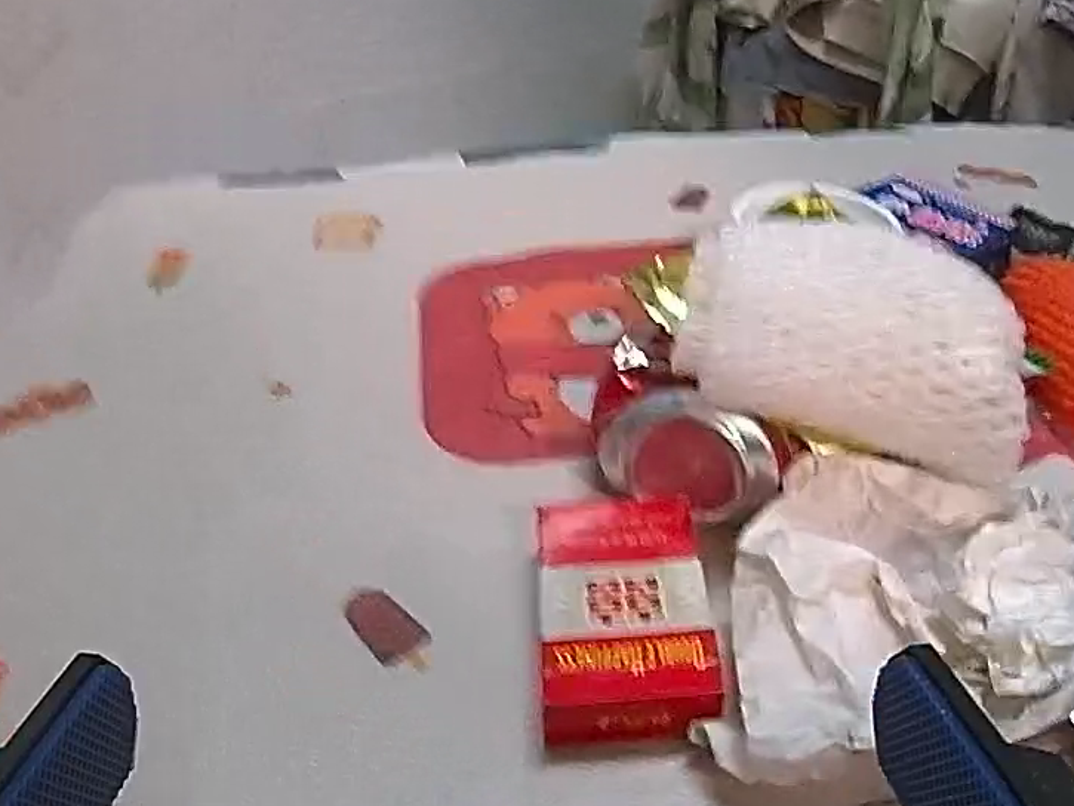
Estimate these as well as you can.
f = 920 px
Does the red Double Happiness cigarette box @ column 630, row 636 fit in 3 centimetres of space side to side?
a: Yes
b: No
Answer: b
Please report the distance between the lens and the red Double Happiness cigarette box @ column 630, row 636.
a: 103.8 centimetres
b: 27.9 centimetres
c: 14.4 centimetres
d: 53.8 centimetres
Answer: b
